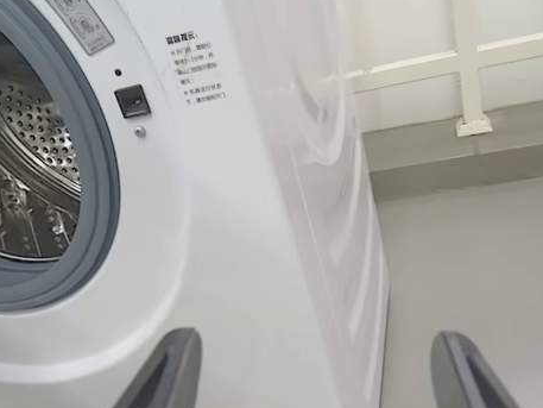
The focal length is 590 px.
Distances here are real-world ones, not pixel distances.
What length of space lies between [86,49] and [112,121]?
5.3 cm

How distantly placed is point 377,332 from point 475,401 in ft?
2.202

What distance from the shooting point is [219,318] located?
1.599 feet

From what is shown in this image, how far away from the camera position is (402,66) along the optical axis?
117.7 centimetres

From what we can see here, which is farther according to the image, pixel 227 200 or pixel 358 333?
pixel 358 333

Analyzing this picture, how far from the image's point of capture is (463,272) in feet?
2.978

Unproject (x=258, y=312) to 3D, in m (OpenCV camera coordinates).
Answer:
(-0.011, 0.089, 0.477)

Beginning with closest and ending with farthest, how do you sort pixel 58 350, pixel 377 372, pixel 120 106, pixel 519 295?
1. pixel 120 106
2. pixel 58 350
3. pixel 377 372
4. pixel 519 295

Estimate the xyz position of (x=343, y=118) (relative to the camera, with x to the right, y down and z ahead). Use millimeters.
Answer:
(81, -95, 680)

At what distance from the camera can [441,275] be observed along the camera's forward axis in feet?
3.012

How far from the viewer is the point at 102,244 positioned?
497 mm

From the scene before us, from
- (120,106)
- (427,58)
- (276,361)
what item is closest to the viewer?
(120,106)

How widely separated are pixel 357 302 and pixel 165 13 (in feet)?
1.214

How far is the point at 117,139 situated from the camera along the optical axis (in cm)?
44.9

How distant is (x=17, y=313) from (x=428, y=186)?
0.830m

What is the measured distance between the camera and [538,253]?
89.5 centimetres

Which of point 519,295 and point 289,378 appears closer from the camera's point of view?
point 289,378

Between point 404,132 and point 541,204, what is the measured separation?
345mm

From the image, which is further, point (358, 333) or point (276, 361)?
point (358, 333)

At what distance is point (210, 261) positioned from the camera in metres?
0.462

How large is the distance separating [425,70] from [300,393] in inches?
32.76

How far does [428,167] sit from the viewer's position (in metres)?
1.145

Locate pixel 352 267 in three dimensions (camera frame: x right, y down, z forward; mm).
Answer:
(85, 68, 625)
